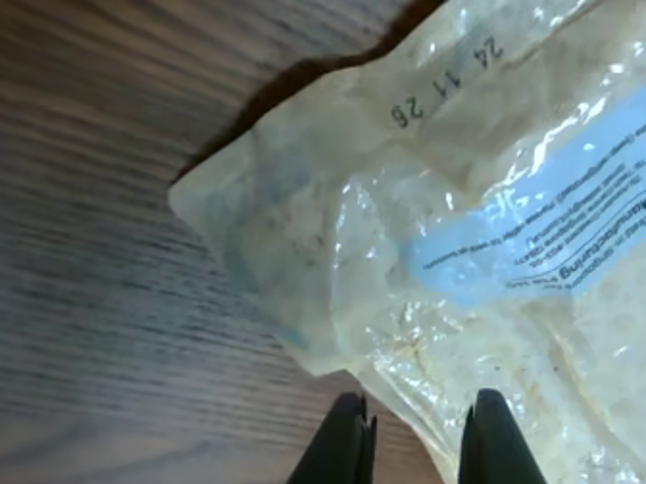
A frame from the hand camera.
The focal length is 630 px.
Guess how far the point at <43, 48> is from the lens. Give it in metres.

0.125 metres

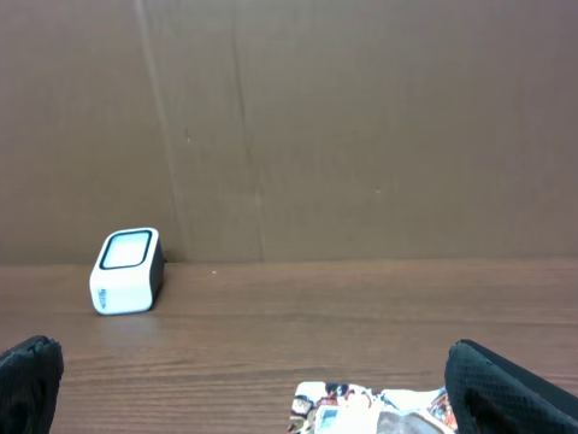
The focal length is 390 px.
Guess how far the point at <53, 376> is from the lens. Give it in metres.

0.089 metres

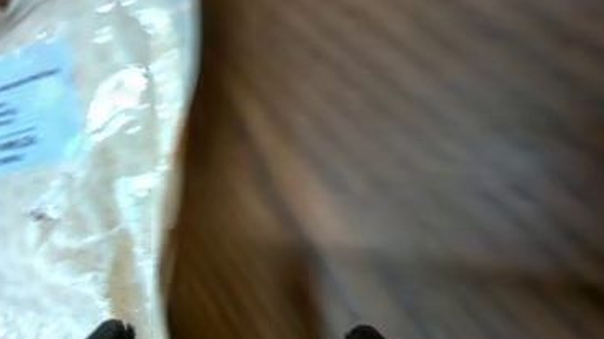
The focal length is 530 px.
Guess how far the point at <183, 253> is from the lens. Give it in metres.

0.160 metres

